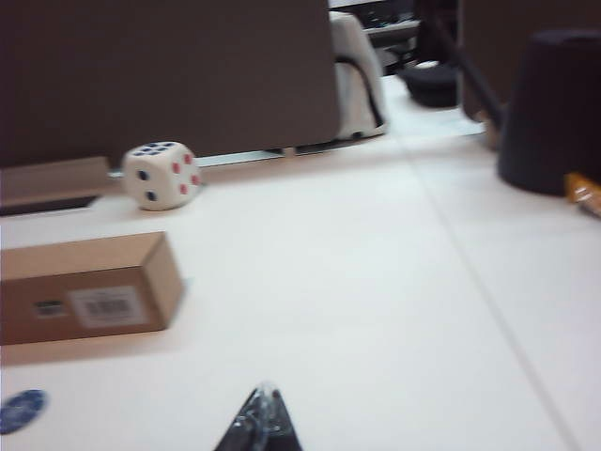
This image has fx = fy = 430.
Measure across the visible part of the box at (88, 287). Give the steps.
True span ≈ 9.1 cm
Edge pixels: (84, 239), (94, 336)
Span in the image = sqrt((94 - 84)^2 + (336 - 239)^2) = 98 px
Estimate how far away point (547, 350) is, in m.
0.296
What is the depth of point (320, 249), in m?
0.464
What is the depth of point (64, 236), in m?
0.596
